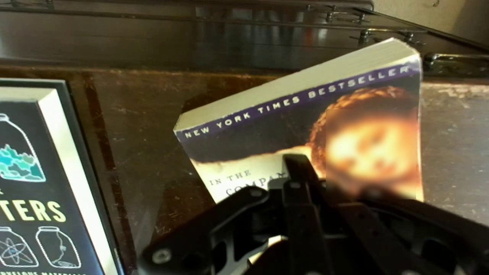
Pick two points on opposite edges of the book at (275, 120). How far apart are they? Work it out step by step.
Real size ~ 13.3 cm
Edge pixels: (177, 121), (418, 119)
Size in pixels = sqrt((418 - 177)**2 + (121 - 119)**2) = 241 px
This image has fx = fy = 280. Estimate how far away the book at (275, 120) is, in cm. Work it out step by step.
Depth = focal length * real size / size in pixels = 280 * 13.3 / 241 = 15.5 cm
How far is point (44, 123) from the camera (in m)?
0.150
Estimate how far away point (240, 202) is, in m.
0.112
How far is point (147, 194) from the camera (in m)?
0.216
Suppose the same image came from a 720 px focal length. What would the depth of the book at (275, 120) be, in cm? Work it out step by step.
Depth = focal length * real size / size in pixels = 720 * 13.3 / 241 = 39.7 cm
